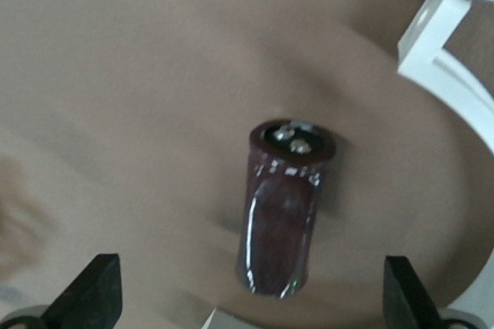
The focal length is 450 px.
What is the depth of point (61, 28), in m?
0.168
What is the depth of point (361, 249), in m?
0.184
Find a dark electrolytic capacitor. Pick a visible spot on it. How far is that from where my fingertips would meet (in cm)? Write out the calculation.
Where the fingertips would meet: at (252, 280), depth ≈ 16.4 cm
Dark electrolytic capacitor: at (293, 152), depth ≈ 14.9 cm
Ahead = object depth - fingertip depth = 14.9 - 16.4 = -1.5 cm
Right of the fingertips ≈ 1.5 cm
Down from the fingertips ≈ -4.9 cm
Straight-line distance = √(ahead² + right² + down²) = √((-1.5)² + 1.5² + (-4.9)²) = 5.3 cm
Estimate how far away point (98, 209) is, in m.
0.203
